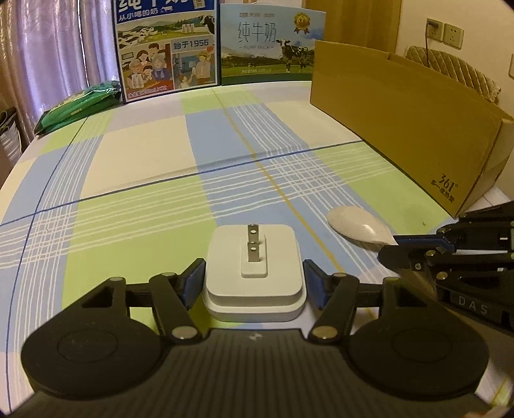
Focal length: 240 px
**Question:** Quick check: how far is the white plastic spoon located at (354, 222) from the brown cardboard box located at (450, 140)? A rough figure will do. Tell me briefly.
**Answer:** Roughly 153 mm in a straight line.

**Question:** To pick up the white plug adapter, how wide is it across? A rough figure will do. Tell me briefly.
**Answer:** That'd be about 55 mm.

**Question:** Give me the depth of the brown cardboard box located at (450, 140). A rough figure will do. Tell me briefly.
**Answer:** Somewhere near 187 mm.

**Question:** depth of the green packet
A rough figure will do. Tell me briefly.
**Answer:** I'd say 386 mm.

